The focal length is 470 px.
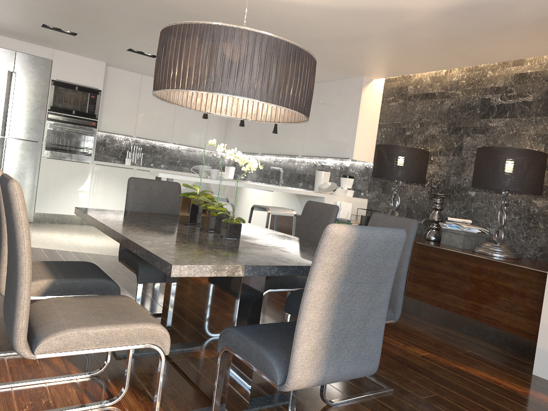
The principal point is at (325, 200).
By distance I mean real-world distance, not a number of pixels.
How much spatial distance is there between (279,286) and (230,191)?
191 inches

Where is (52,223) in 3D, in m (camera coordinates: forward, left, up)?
(6.95, 4.03, -0.33)

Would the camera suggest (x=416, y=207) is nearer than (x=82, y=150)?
Yes

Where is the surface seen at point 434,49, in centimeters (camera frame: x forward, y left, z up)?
(442, -102, 142)

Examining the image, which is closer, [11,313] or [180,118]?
[11,313]

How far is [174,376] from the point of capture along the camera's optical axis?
2.43 m

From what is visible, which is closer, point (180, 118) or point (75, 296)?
point (75, 296)

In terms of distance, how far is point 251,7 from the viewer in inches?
157

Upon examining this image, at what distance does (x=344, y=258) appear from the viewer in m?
1.51

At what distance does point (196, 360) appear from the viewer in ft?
7.74

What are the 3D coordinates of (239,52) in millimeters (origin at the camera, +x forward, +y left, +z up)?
(2066, 378, 650)

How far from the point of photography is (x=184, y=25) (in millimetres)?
2095

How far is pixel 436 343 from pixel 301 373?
2.38 m

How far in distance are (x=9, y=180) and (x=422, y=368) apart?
252 cm

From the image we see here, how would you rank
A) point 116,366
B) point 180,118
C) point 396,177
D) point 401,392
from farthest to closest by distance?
point 180,118 → point 396,177 → point 401,392 → point 116,366

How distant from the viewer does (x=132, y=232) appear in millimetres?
2074

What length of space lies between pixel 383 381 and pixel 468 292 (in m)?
1.54

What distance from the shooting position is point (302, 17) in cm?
406

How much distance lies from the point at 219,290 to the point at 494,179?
2.68 metres

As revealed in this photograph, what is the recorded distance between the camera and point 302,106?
230 centimetres

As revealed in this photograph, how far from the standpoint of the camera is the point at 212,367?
2.22 m

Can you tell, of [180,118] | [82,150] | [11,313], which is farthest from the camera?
[180,118]

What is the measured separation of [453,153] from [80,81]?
547cm
